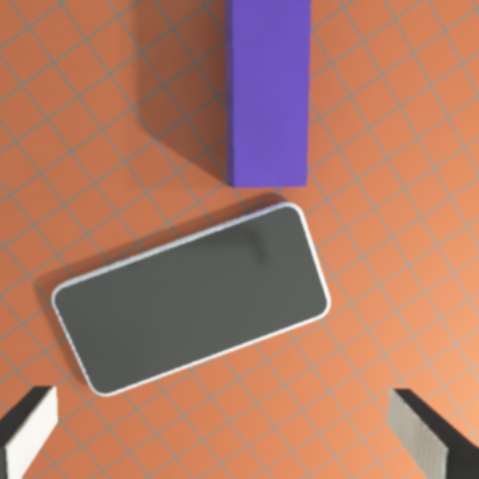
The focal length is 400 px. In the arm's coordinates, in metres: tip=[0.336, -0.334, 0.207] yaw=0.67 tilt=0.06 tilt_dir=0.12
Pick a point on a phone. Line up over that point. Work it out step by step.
Phone: at (193, 298)
Where the gripper would land: (205, 298)
Gap right in the picture ≈ -0.008 m
Gap up in the picture ≈ 0.000 m
Picture right, in the arm's axes = (cos(yaw), sin(yaw)) = (cos(0.67), sin(0.67)) = (0.784, 0.621)
Picture up, in the arm's axes = (-sin(yaw), cos(yaw)) = (-0.621, 0.784)
Move = gap right × picture right + gap up × picture up = -0.008 × (0.784, 0.621) + 0.000 × (-0.621, 0.784) = (-0.006, -0.005) m
Goal = tip + move = (0.336, -0.334) + (-0.006, -0.005) = (0.330, -0.339) m
Length of the move = √((-0.006)² + (-0.005)²) = 0.008 m
Lined up before moving (within 0.02 m)? 0.008 < 0.02, so yes
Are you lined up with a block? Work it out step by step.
Block: at (268, 92)
Where the gripper would land: (205, 298)
Gap right in the picture ≈ 0.028 m
Gap up in the picture ≈ 0.113 m
Picture right, in the arm's axes = (cos(yaw), sin(yaw)) = (cos(0.67), sin(0.67)) = (0.784, 0.621)
Picture up, in the arm's axes = (-sin(yaw), cos(yaw)) = (-0.621, 0.784)
Move = gap right × picture right + gap up × picture up = 0.028 × (0.784, 0.621) + 0.113 × (-0.621, 0.784) = (-0.048, 0.106) m
Goal = tip + move = (0.336, -0.334) + (-0.048, 0.106) = (0.288, -0.228) m
Length of the move = √((-0.048)² + 0.106²) = 0.116 m
Lined up (within 0.02 m)? 0.116 ≥ 0.02, so no
